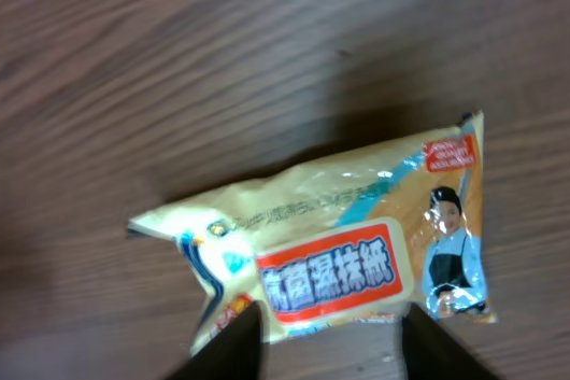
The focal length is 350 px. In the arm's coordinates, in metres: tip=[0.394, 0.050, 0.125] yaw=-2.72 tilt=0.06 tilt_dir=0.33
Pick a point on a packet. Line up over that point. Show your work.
Packet: at (338, 240)
Spot straight below the gripper: (341, 194)
Offset right in the picture ≈ -0.001 m
Offset up in the picture ≈ -0.022 m
Picture right, in the arm's axes = (cos(yaw), sin(yaw)) = (cos(-2.72), sin(-2.72)) = (-0.912, -0.409)
Picture up, in the arm's axes = (-sin(yaw), cos(yaw)) = (0.409, -0.912)
Move = offset right · picture right + offset up · picture up = -0.001 · (-0.912, -0.409) + (-0.022) · (0.409, -0.912) = (-0.008, 0.020) m
Target = tip + move = (0.394, 0.050) + (-0.008, 0.020) = (0.386, 0.070) m
Distance to move = √((-0.008)² + 0.020²) = 0.022 m
Lined up already (within 0.02 m)? 0.022 ≥ 0.02, so no
